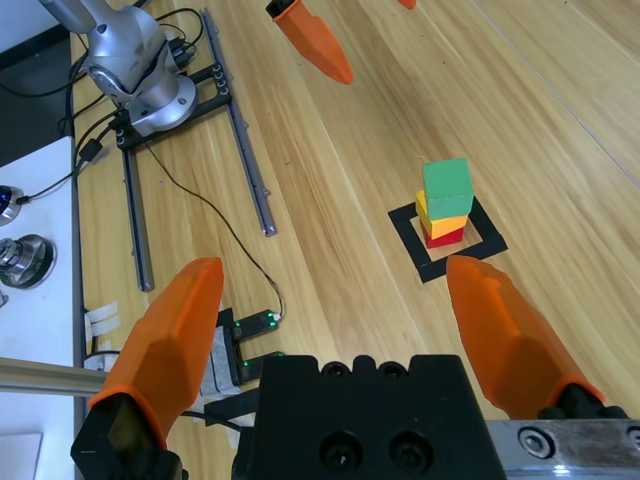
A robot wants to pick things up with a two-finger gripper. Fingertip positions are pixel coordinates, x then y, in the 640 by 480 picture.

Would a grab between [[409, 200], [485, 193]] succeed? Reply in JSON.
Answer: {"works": true}

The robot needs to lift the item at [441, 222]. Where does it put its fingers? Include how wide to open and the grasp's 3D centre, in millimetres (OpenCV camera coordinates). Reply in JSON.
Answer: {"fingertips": [[413, 202], [480, 193]], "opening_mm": 64, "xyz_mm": [124, -49, 383]}

